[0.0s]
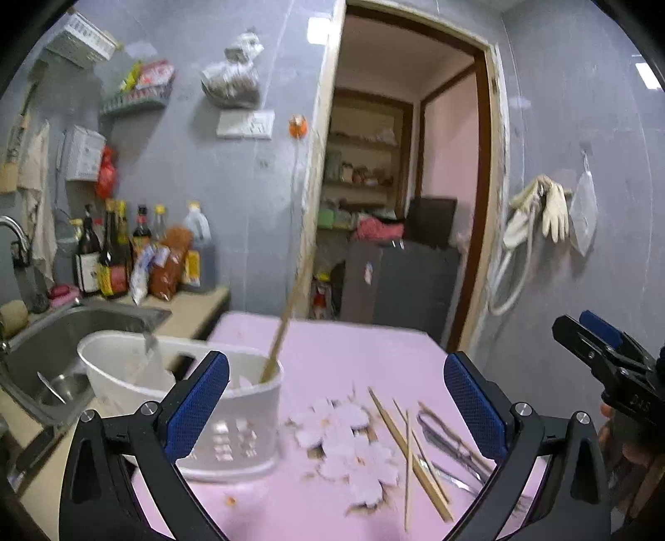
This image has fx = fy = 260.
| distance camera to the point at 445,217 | 128.0 centimetres. |
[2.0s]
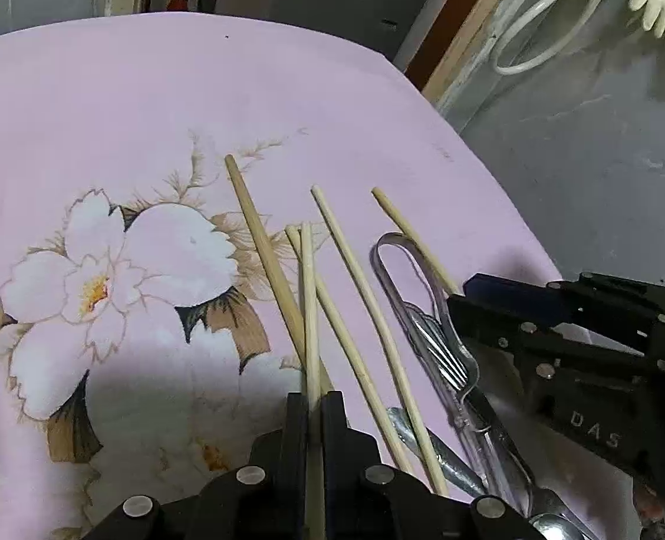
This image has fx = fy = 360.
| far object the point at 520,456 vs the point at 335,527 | The point at 520,456. |
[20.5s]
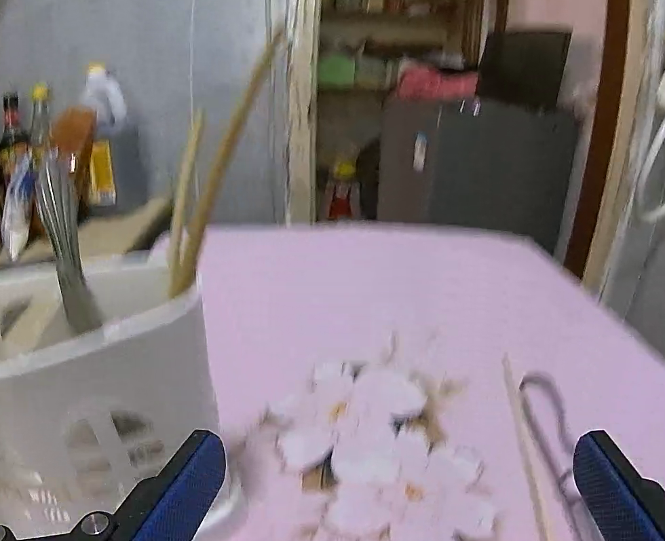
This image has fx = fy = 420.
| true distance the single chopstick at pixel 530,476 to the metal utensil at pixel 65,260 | 25.7 centimetres. |
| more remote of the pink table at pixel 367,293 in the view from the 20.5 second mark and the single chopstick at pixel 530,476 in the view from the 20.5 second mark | The pink table. |
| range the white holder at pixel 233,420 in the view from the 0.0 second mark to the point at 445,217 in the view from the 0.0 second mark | 138.7 centimetres. |
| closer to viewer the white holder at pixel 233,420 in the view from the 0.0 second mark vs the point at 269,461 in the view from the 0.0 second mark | The white holder at pixel 233,420 in the view from the 0.0 second mark. |
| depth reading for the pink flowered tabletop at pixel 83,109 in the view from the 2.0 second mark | 15.9 centimetres. |
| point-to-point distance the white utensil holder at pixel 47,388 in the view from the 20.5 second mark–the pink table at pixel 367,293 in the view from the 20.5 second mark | 29.3 centimetres. |
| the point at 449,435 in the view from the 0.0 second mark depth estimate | 26.4 centimetres. |
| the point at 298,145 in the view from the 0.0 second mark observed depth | 67.5 centimetres. |
